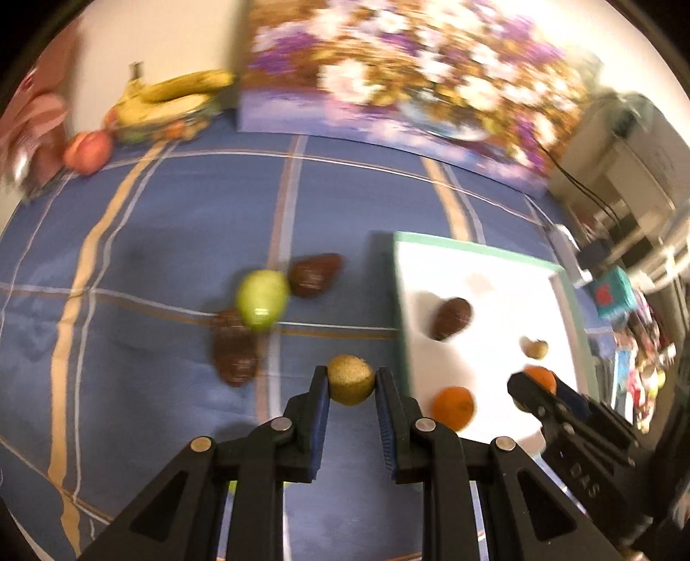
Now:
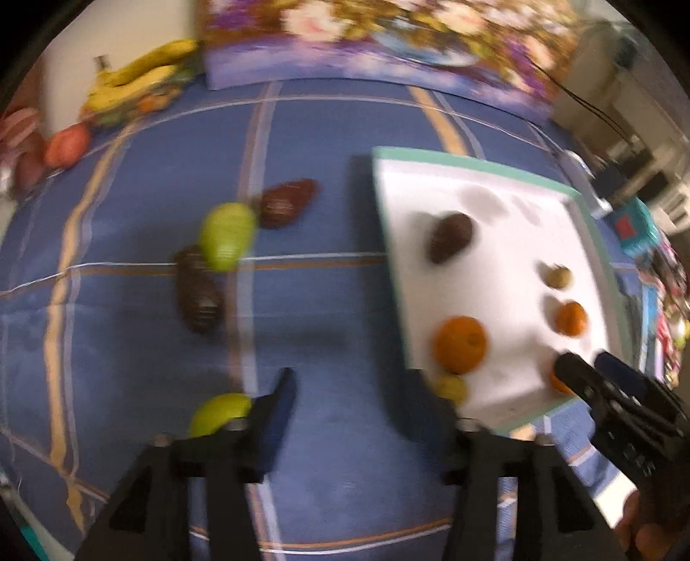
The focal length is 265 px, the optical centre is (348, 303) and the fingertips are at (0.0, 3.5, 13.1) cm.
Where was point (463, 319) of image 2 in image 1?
[457, 389]
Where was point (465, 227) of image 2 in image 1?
[465, 311]
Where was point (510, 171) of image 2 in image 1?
[505, 254]
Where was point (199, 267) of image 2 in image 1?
[237, 328]
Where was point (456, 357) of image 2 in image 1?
[449, 420]
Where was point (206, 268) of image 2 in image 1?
[243, 330]
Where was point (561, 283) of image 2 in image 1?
[539, 354]
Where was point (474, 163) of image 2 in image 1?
[476, 247]
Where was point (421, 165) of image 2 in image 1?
[432, 248]
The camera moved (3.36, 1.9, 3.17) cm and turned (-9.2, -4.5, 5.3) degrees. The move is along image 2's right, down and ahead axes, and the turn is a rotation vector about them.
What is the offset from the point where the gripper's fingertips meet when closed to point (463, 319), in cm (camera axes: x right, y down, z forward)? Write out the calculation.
Same point in image 1: (457, 389)
Lens distortion: too large to triangulate
Depth by eye ≈ 15.9 cm
Right of the camera ≈ 7.4 cm
Down from the camera ≈ 1.0 cm
Offset = (right, down, depth) - fingertips = (7.4, 1.0, 15.9) - (0.0, 3.5, 13.1) = (7.4, -2.5, 2.8) cm
Between the fingers? no
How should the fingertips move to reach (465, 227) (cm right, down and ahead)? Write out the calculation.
Same point in image 1: (465, 311)
Lens distortion: too large to triangulate
Depth by eye ≈ 17.9 cm
Right of the camera ≈ 8.8 cm
Down from the camera ≈ -5.7 cm
Offset = (right, down, depth) - fingertips = (8.8, -5.7, 17.9) - (0.0, 3.5, 13.1) = (8.8, -9.2, 4.8) cm
Between the fingers? no
